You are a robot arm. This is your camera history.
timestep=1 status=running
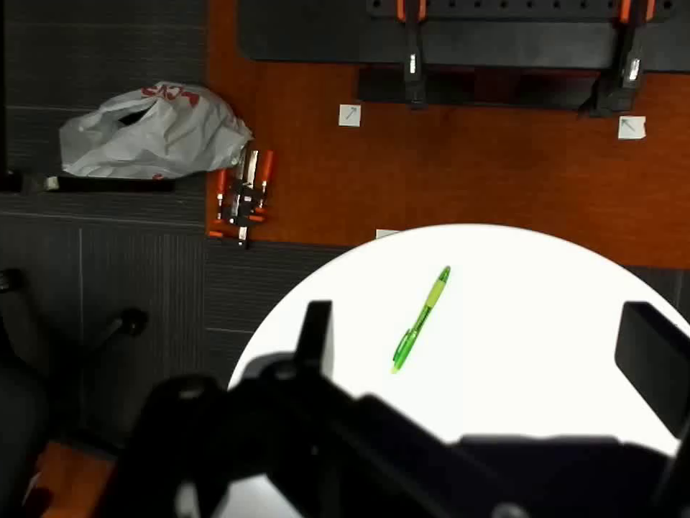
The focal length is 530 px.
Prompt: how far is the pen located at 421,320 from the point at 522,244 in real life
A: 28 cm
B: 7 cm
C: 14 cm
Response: C

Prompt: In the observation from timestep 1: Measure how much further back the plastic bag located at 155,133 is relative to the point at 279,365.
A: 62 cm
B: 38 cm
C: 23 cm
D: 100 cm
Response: D

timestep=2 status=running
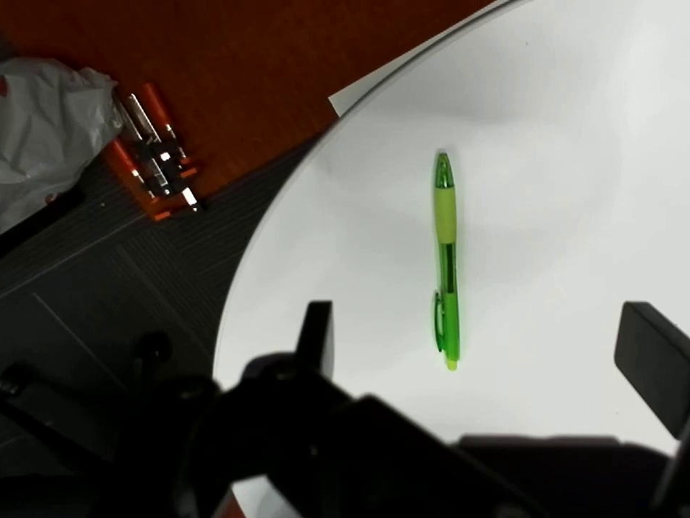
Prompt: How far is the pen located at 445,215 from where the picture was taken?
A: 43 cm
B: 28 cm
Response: B

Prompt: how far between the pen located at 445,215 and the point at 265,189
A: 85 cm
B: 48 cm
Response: A

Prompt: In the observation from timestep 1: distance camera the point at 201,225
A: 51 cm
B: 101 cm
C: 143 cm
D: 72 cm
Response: C

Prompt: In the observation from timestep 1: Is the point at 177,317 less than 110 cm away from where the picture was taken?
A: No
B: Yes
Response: A

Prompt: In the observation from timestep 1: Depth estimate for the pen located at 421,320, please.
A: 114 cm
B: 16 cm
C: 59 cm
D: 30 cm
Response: C

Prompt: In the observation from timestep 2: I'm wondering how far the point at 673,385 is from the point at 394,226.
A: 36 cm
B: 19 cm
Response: B

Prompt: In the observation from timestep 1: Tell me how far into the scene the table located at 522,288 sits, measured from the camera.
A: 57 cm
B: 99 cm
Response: A

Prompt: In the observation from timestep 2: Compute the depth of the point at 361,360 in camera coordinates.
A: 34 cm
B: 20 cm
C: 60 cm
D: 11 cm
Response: A

